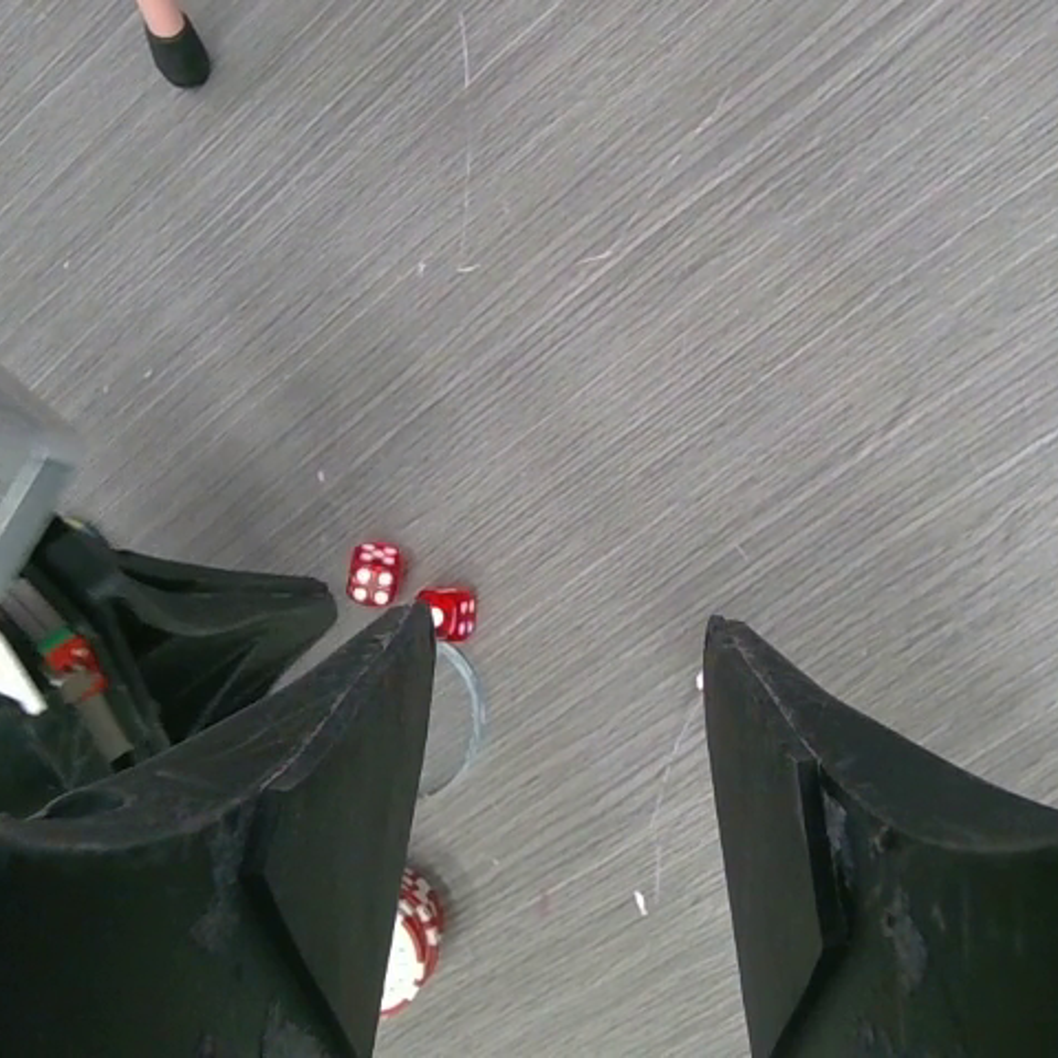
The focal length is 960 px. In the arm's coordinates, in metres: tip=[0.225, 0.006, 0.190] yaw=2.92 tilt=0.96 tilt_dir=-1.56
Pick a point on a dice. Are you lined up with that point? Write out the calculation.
Dice: at (461, 596)
Going straight down, the gripper lands at: (737, 605)
Error right in the picture ≈ -0.096 m
Error up in the picture ≈ 0.003 m
Picture right, in the arm's axes = (cos(yaw), sin(yaw)) = (cos(2.92), sin(2.92)) = (-0.976, 0.220)
Picture up, in the arm's axes = (-sin(yaw), cos(yaw)) = (-0.220, -0.976)
Move = error right × picture right + error up × picture up = -0.096 × (-0.976, 0.220) + 0.003 × (-0.220, -0.976) = (0.093, -0.024) m
New position = tip + move = (0.225, 0.006) + (0.093, -0.024) = (0.318, -0.018) m
Distance to move = √(0.093² + (-0.024)²) = 0.096 m
Lined up (within 0.02 m)? 0.096 ≥ 0.02, so no
